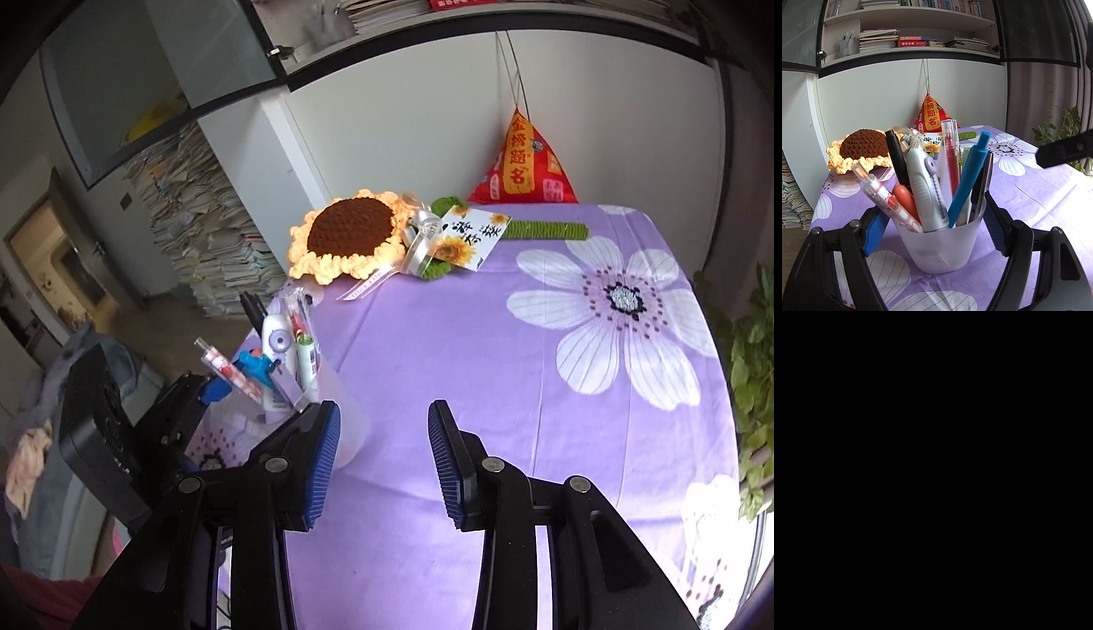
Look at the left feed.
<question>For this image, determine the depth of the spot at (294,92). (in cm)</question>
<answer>Looks like 51.0 centimeters.</answer>
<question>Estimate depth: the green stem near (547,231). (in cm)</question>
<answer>Estimated at 32.3 centimeters.</answer>
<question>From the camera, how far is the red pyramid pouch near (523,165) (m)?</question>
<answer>About 0.410 meters from the camera.</answer>
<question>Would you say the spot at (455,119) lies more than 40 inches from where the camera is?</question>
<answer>No.</answer>
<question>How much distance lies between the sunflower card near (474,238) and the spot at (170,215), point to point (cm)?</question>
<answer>Around 132.1 centimeters.</answer>
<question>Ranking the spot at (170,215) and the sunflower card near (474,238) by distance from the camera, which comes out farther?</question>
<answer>The spot at (170,215) sits farther back.</answer>
